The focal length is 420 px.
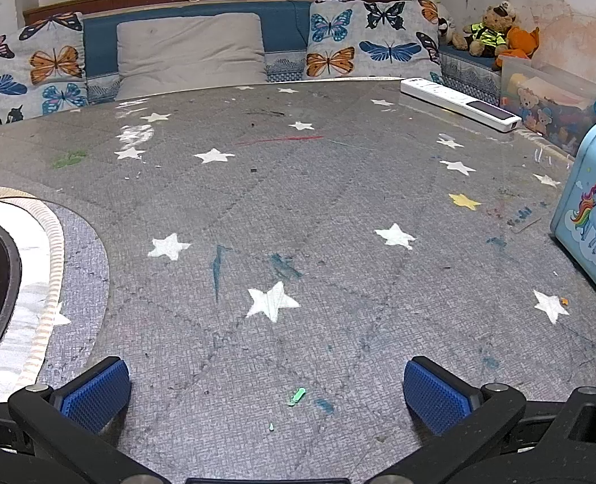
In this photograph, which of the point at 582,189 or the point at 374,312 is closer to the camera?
the point at 374,312

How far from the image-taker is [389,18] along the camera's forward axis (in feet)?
5.52

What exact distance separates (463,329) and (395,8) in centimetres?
189.7

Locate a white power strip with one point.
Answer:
[461,103]

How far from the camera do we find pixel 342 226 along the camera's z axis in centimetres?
23.5

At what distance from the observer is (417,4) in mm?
1673

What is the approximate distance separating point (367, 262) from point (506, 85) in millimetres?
1499

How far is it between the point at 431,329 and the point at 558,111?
1393 mm

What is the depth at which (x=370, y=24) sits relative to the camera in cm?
167.6

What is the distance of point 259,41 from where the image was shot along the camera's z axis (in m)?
1.59

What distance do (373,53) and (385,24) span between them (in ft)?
0.56

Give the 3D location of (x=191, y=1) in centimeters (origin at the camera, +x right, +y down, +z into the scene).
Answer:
(-46.7, -110.9, 168.1)

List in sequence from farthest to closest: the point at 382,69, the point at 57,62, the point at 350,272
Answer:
1. the point at 382,69
2. the point at 57,62
3. the point at 350,272

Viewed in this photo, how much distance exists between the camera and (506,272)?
21.4 centimetres

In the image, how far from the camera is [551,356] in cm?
16.4

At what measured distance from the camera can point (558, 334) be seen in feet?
0.58

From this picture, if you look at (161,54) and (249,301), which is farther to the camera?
(161,54)

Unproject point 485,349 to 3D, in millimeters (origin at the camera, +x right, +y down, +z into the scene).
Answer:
(81, 45, 166)
